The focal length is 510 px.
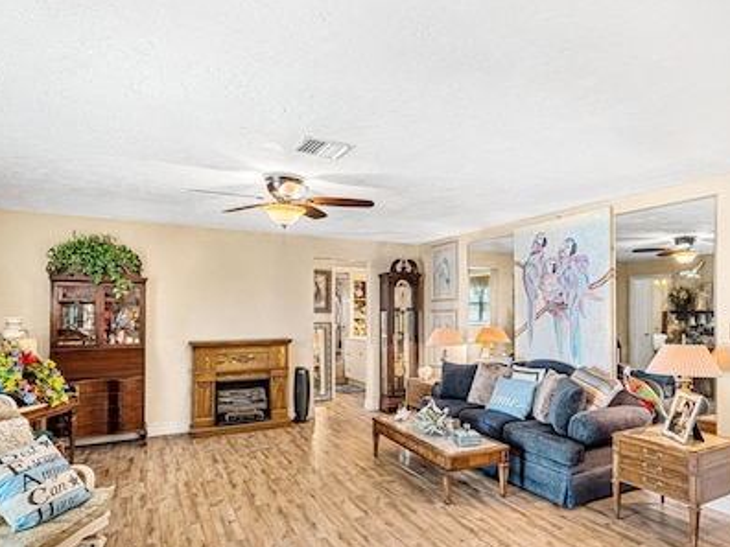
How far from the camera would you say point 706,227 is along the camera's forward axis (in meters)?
3.90

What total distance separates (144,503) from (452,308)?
420 cm

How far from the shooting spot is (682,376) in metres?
3.17

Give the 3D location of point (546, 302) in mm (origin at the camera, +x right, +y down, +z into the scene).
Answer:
(1904, 312, 5033)

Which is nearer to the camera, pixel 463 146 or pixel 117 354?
pixel 463 146

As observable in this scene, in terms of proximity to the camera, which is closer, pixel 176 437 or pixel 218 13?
pixel 218 13

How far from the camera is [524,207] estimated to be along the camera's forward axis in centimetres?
484

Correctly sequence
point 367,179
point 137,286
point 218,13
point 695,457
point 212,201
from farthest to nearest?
1. point 137,286
2. point 212,201
3. point 367,179
4. point 695,457
5. point 218,13

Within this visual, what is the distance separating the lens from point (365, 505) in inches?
145

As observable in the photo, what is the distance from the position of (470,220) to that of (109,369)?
166 inches

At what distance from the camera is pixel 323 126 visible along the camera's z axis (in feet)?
9.65

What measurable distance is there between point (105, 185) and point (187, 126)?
1808mm

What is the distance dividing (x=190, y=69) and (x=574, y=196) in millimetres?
3247

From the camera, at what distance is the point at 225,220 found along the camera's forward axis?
5968 mm

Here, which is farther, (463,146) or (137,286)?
(137,286)

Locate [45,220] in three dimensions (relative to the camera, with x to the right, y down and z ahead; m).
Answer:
(-3.28, -0.52, 5.85)

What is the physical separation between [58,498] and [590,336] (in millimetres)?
4072

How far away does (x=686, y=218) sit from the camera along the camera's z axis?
4053 mm

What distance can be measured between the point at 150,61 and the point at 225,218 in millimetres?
3617

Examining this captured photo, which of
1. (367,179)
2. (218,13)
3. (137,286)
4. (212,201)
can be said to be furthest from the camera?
(137,286)

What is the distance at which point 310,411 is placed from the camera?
6764mm

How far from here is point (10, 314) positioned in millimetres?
5659

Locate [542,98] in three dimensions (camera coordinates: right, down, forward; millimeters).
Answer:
(881, -849, 2446)
